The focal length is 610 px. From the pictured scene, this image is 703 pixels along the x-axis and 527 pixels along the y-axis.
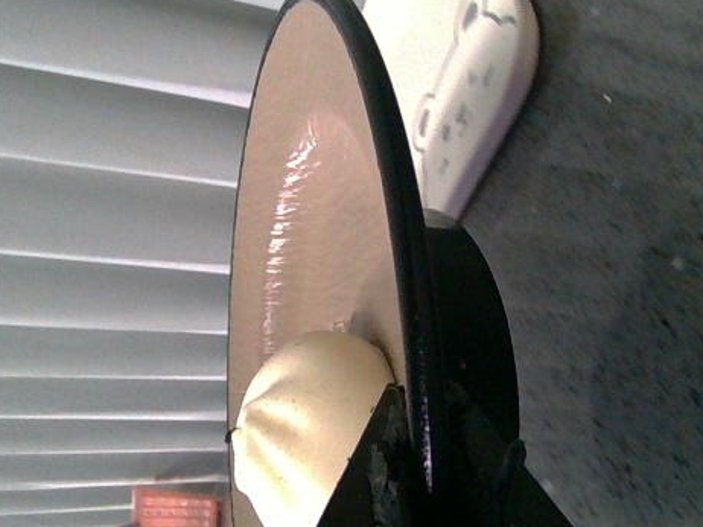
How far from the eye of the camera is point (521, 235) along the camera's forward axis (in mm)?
254

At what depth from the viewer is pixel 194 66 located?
0.585 metres

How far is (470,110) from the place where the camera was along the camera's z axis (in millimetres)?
304

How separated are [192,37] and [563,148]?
17.87 inches

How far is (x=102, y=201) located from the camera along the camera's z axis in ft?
2.431

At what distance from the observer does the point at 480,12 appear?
0.307 metres

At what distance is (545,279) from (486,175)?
7.5cm

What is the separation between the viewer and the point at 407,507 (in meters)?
0.070

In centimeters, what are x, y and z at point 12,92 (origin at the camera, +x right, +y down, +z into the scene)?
(-33.8, -17.1, 60.4)

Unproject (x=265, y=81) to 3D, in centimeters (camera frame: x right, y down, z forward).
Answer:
(-2.9, -6.2, 20.8)

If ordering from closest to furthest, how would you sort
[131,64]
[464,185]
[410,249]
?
[410,249], [464,185], [131,64]

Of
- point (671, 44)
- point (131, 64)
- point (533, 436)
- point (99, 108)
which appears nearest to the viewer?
point (671, 44)

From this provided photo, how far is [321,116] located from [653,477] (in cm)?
14.3

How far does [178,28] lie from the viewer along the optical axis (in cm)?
57.5

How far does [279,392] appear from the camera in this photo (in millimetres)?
154

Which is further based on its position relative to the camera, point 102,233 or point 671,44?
point 102,233

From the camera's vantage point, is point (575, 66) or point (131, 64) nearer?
point (575, 66)

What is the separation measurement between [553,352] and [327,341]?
103 millimetres

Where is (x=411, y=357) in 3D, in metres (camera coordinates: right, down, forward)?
(0.008, 0.012, 0.081)

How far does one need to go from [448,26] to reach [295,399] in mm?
267

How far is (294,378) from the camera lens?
0.506ft

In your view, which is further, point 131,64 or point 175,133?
point 175,133

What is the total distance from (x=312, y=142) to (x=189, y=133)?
0.506 metres
